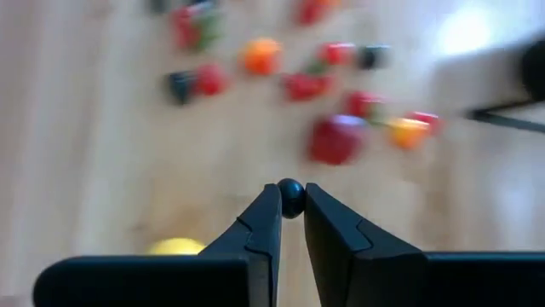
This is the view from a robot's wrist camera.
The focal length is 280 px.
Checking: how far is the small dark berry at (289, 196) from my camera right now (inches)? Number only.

4.1

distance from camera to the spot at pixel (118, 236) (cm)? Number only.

21.6

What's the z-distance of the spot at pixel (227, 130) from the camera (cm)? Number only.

24.6

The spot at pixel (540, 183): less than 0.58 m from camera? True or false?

true

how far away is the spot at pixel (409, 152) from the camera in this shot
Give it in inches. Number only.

11.8

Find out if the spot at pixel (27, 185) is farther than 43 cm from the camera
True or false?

false

